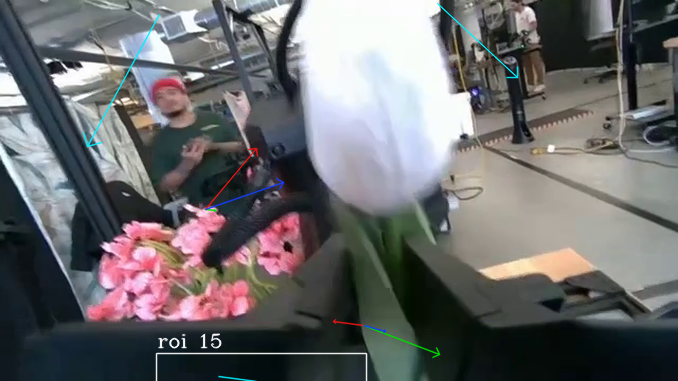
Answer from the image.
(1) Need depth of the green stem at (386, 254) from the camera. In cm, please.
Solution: 10
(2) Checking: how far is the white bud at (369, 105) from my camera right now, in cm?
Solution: 9
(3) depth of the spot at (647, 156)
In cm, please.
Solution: 286
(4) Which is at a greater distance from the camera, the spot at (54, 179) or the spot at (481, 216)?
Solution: spot at (481, 216)
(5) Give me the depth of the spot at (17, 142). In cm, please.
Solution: 224
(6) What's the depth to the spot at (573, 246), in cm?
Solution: 212
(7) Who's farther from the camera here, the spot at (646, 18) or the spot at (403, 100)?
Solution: spot at (646, 18)
